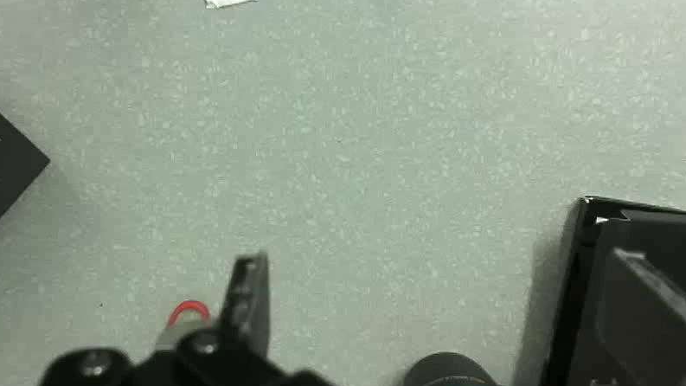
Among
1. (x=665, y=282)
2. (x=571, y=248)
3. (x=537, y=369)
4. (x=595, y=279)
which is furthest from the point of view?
(x=537, y=369)

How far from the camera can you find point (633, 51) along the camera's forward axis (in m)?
0.47

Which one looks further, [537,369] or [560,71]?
[537,369]

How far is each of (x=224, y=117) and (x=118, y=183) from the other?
101mm

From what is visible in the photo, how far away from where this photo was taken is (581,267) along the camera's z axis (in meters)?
0.46

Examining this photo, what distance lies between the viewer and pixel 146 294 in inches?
20.32

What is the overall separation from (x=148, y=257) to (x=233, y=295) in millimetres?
400

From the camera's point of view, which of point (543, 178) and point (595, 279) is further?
point (543, 178)

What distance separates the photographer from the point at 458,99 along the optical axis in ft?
1.56

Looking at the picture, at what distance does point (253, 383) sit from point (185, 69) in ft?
1.34

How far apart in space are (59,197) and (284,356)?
22.4 centimetres

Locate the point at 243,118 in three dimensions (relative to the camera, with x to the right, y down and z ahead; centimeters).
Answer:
(-7.6, -5.7, 48.1)

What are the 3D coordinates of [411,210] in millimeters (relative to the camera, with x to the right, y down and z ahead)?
(53, 14, 497)

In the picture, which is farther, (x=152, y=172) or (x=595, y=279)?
(x=152, y=172)

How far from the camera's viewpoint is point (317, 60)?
0.47 metres

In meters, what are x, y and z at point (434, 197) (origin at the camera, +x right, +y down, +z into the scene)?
(0.070, 0.004, 0.495)

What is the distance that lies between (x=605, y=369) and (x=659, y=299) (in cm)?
36.0

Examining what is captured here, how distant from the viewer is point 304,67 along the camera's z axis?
472 mm

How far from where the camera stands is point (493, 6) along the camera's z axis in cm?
46.2

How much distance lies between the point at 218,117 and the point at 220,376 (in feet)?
1.29

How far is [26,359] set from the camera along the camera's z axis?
0.53 metres

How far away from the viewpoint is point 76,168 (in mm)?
492

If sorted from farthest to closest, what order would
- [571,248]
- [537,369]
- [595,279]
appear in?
[537,369], [571,248], [595,279]
